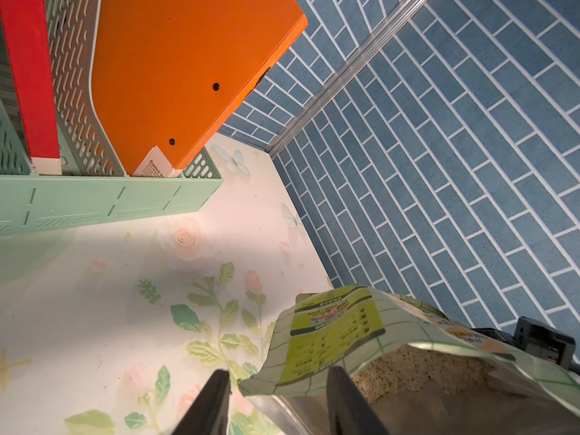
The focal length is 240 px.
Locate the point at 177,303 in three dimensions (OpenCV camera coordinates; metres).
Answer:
(-0.163, 0.116, 0.336)

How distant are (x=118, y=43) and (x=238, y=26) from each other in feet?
0.535

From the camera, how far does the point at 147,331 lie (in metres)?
0.290

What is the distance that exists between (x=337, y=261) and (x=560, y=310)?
0.482 m

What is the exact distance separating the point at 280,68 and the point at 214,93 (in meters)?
0.419

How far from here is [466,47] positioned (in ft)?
2.003

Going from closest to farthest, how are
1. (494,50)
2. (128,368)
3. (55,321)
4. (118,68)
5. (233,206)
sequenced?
(55,321), (128,368), (118,68), (233,206), (494,50)

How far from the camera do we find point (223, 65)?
0.288m

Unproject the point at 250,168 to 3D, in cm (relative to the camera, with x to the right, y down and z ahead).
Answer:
(-11.6, -13.0, 70.7)

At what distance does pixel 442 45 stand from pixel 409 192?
333mm

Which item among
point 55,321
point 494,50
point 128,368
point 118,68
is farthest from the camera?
point 494,50

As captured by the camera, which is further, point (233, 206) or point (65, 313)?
point (233, 206)

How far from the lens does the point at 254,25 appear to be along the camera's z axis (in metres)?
0.273

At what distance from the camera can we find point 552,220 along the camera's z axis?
52.7cm

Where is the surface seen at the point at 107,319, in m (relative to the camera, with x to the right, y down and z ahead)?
(-0.212, 0.111, 0.266)

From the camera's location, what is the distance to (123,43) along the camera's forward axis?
1.016ft

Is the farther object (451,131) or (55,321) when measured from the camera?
(451,131)

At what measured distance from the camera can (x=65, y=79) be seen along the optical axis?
30.5cm

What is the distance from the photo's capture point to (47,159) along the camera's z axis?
0.214 m

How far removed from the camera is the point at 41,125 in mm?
191

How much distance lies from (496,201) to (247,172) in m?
0.597

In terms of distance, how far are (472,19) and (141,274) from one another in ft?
2.751

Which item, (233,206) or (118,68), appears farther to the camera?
(233,206)
